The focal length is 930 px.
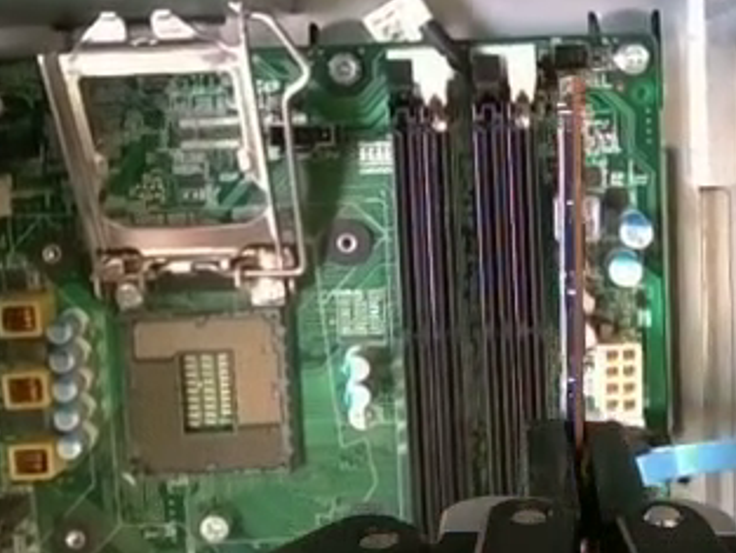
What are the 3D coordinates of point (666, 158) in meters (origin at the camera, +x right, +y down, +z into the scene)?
(0.078, -0.031, 0.234)

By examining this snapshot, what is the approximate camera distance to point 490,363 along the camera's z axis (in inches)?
9.26

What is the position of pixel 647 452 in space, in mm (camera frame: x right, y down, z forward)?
(68, 43, 221)

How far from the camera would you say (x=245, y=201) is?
0.241 m

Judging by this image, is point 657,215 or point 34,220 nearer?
point 657,215

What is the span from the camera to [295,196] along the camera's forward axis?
23.1 centimetres

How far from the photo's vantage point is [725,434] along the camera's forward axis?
250 mm

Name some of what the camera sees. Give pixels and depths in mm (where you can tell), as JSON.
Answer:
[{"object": "small white connector", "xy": [610, 380], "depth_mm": 229}, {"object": "CPU socket", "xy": [201, 384], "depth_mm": 251}, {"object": "blue flat cable", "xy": [680, 460]}, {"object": "ram", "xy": [574, 283]}]

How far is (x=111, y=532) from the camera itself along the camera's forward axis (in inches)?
10.31

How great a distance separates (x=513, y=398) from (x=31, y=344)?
12.3 centimetres

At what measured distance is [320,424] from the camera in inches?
9.83

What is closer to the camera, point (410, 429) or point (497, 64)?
point (497, 64)

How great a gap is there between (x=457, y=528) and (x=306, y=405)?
0.126 m

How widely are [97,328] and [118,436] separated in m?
0.029

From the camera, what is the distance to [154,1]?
0.655ft

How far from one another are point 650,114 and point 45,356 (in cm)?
16.5

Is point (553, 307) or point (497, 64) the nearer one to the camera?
point (497, 64)

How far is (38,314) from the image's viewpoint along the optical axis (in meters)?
0.246
